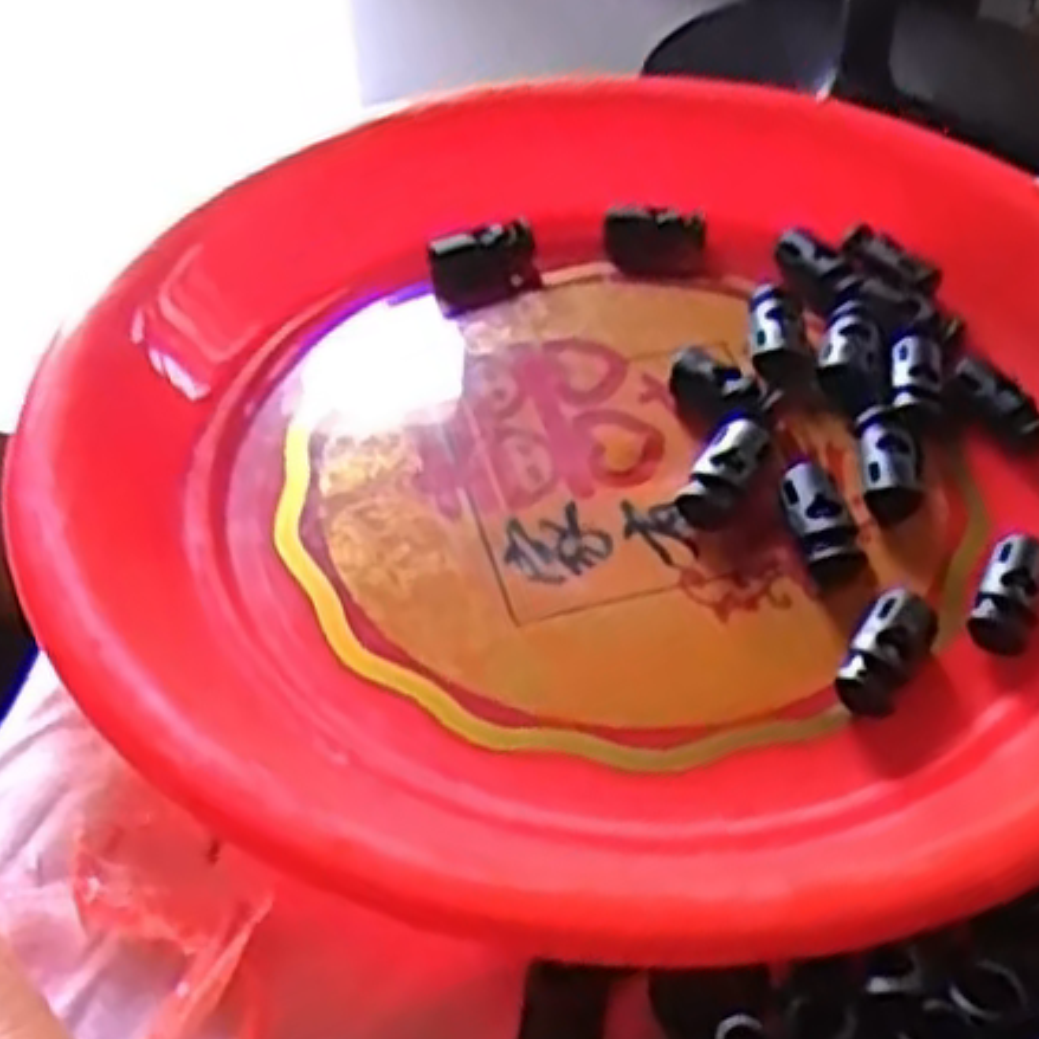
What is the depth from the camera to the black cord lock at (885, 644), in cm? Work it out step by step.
Edges: (921, 595), (848, 711)
Real size across the line of sight ≈ 2.8 cm
Apparent size = √((921 − 848)² + (711 − 595)²) = 137 px
Focal length ≈ 1450 px
Depth = focal length × real size ÷ apparent size = 1450 × 2.8 ÷ 137 = 29.6 cm
